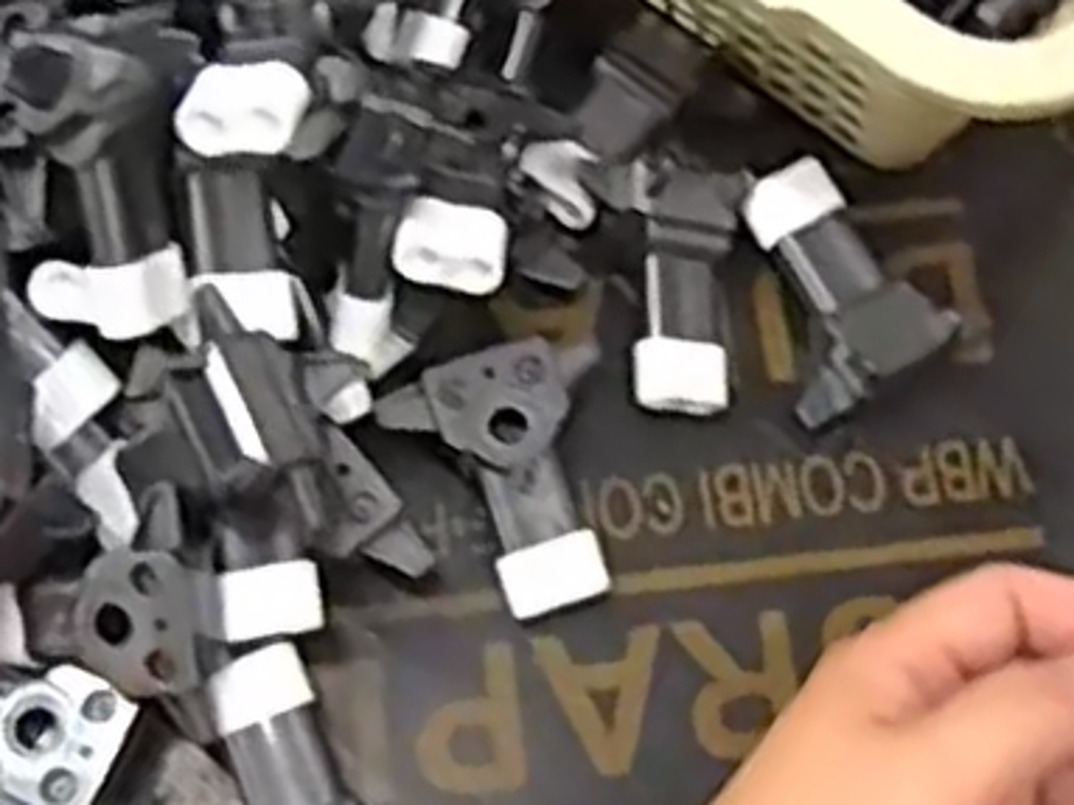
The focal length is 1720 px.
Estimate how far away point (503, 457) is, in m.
0.424
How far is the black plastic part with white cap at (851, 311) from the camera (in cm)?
46.3
